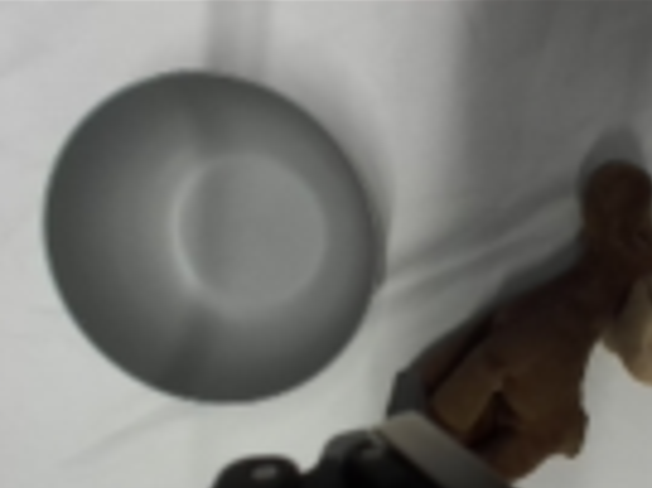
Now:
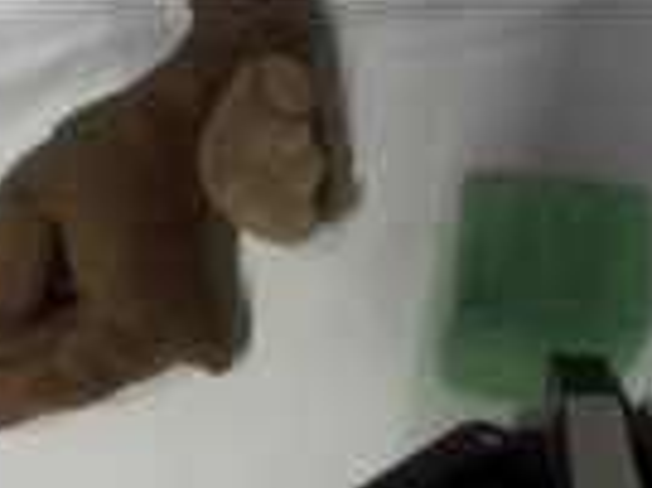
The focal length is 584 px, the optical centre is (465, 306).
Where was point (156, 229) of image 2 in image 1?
[571, 377]
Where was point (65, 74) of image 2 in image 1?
[471, 268]
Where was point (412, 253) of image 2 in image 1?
out of view
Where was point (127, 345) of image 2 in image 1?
[542, 446]
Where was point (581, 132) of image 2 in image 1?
out of view
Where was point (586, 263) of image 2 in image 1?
out of view
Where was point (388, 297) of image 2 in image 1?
out of view
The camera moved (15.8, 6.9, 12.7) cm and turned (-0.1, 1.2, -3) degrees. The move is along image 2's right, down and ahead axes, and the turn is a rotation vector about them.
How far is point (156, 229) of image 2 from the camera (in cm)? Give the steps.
In image 1: (571, 377)
Lens distortion: small
With the camera's turn undone = (571, 377) rotated by (0.1, -1.2, 3) degrees = (555, 381)
Disparity in x = 555 - 156 = 399 px
Pixels from centre = 555 - 465 = 90 px
Depth = (focal length × move right - pixels from centre × move ahead) / disparity = (584 × 15.8 - 90 × 12.7) / 399 = (9227.2 - 1143) / 399 = 8084.2 / 399 = 20.3 cm
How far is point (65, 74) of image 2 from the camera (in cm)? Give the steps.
In image 1: (471, 268)
Lens distortion: small
With the camera's turn undone = (471, 268) rotated by (0.1, -1.2, 3) degrees = (461, 267)
Disparity in x = 461 - 65 = 396 px
Pixels from centre = 461 - 465 = -4 px
Depth = (focal length × move right - pixels from centre × move ahead) / disparity = (584 × 15.8 - (-4) × 12.7) / 396 = (9227.2 - (-50.8)) / 396 = 9278 / 396 = 23.4 cm
